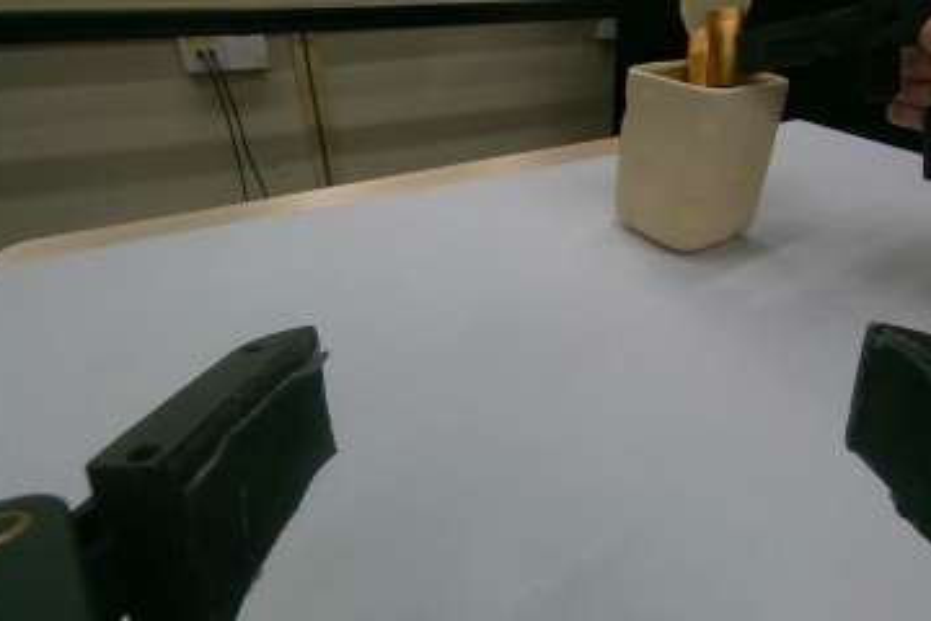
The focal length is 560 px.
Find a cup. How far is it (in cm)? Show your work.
Location: (691, 156)
Opposite edges: (680, 252), (706, 88)
Size in the image = √((706 - 680)² + (252 - 88)²) = 166 px
Real size ≈ 10.4 cm
Depth = focal length × real size / size in the image = 560 × 10.4 / 166 = 35.1 cm
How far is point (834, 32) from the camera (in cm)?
29.7
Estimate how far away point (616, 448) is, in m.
0.240
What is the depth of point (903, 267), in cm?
38.1
